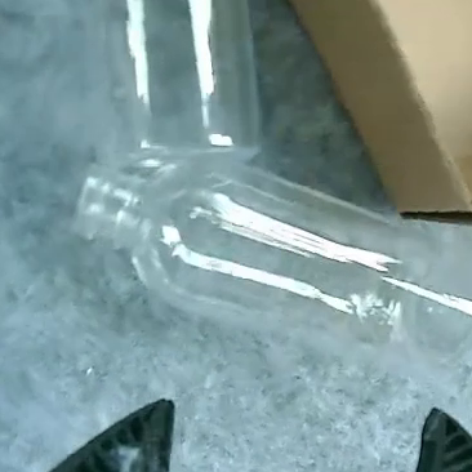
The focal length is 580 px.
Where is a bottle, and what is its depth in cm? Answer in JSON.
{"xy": [241, 245], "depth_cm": 17.3}
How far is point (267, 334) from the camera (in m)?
0.180
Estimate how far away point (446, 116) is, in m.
0.182
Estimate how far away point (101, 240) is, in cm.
16.3
